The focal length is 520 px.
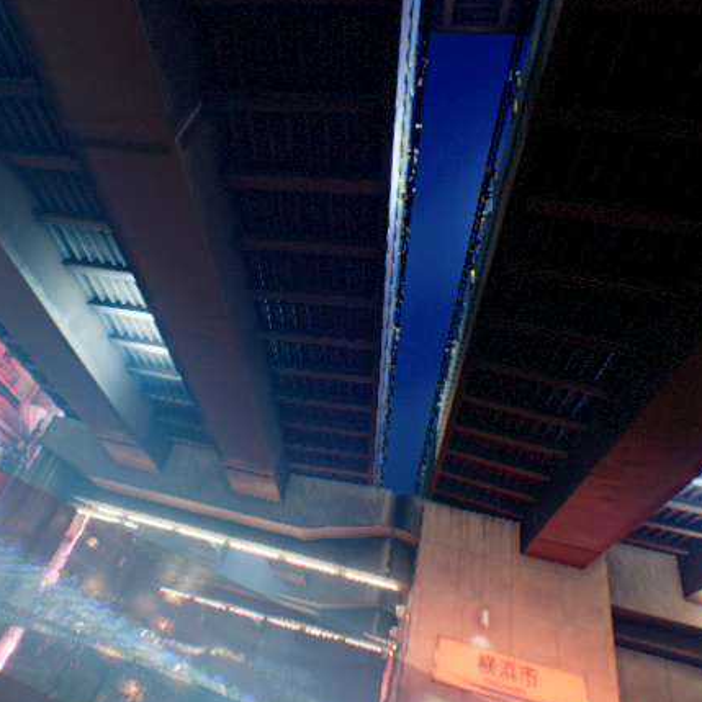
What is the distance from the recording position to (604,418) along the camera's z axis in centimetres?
1359

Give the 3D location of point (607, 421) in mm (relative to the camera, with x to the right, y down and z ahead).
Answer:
(6067, 1606, 13358)

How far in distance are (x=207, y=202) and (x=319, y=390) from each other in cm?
885

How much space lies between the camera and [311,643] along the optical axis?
5107cm

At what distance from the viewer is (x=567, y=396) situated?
48.4ft

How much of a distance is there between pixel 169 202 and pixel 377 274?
490cm

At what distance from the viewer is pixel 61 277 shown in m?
13.7

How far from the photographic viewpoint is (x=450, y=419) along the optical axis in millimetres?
16648

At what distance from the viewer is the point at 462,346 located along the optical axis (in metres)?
15.1

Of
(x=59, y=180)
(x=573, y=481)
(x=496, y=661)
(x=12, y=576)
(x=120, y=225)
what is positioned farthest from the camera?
(x=12, y=576)

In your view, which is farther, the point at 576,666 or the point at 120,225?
the point at 576,666

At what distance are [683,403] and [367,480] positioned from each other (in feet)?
42.8

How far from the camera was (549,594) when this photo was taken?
64.4 feet

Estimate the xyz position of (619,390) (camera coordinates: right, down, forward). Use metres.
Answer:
(6.14, 0.84, 12.88)

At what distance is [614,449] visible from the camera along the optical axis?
13.2 metres

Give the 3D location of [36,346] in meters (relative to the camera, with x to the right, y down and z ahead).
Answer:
(-9.70, -0.17, 15.36)

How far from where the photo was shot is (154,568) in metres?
34.8

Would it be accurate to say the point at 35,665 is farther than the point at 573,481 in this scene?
No

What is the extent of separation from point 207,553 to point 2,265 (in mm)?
25940

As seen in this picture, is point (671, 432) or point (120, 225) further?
point (671, 432)

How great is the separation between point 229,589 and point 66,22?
1339 inches

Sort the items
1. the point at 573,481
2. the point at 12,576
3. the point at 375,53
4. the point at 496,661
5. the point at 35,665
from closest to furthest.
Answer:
1. the point at 35,665
2. the point at 375,53
3. the point at 573,481
4. the point at 496,661
5. the point at 12,576

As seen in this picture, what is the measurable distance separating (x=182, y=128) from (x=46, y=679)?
8.04m
